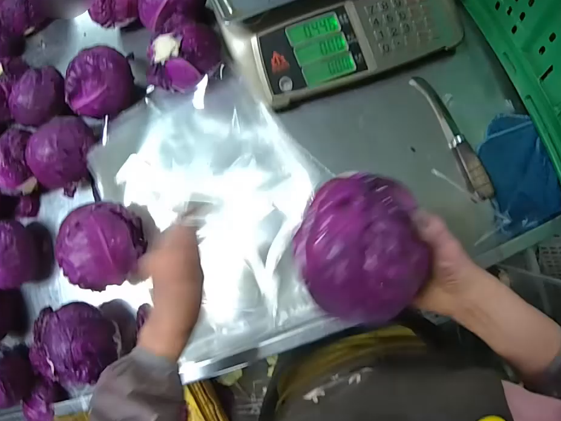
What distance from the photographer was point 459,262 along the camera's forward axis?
25.8 cm

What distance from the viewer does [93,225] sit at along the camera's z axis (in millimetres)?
417

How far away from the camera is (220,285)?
49.1 cm

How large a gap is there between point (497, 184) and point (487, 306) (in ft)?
0.952

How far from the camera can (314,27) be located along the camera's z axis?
0.458 metres

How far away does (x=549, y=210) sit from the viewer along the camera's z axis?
0.430 m

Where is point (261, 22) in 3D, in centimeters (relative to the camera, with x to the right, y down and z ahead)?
(-2.8, -25.3, 45.3)

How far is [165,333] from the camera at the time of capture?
32.0cm

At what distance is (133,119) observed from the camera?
0.526m

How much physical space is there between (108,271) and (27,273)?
25.9 centimetres

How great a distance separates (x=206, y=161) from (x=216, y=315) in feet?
0.695

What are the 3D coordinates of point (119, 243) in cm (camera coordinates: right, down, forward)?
(-20.1, 3.8, 43.2)

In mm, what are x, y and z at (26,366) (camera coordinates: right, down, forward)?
(-452, 258, 494)

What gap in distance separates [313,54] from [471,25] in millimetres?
297

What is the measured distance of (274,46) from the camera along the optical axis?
46.1 centimetres

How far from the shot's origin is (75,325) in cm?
41.9
